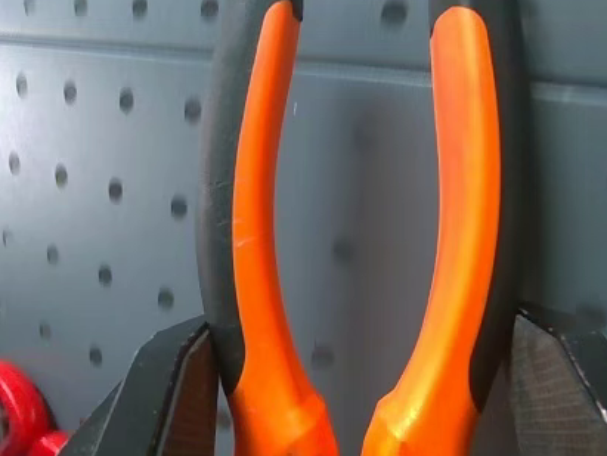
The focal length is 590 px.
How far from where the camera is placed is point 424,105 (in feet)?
0.367

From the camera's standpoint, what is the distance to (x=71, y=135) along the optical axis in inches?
6.56

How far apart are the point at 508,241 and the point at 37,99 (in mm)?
146

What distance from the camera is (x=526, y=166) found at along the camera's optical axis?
91 millimetres

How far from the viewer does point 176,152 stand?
0.144m

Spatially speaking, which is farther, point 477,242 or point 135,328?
point 135,328

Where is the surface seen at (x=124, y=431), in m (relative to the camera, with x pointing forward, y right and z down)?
(0.067, -0.021, 0.024)

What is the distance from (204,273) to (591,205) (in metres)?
0.065

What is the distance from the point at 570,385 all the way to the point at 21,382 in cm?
16.3

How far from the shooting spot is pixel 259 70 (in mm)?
88

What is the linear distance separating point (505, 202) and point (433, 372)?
2.8 cm

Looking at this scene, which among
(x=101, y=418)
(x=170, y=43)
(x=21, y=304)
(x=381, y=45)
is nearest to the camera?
(x=101, y=418)

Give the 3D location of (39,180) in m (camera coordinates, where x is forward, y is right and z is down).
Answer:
(0.176, -0.079, -0.014)

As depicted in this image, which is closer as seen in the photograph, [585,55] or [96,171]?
[585,55]

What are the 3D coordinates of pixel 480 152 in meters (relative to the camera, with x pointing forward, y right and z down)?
(0.088, 0.027, -0.011)

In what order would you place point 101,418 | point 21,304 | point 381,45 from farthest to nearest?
point 21,304
point 381,45
point 101,418

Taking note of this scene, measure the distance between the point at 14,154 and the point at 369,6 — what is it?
0.123m

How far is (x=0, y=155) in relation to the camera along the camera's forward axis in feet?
0.614

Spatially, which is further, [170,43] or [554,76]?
[170,43]

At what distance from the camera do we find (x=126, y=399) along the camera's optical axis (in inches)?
2.84

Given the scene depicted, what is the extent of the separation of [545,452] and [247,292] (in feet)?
0.159

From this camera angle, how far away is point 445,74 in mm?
92

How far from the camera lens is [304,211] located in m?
0.126
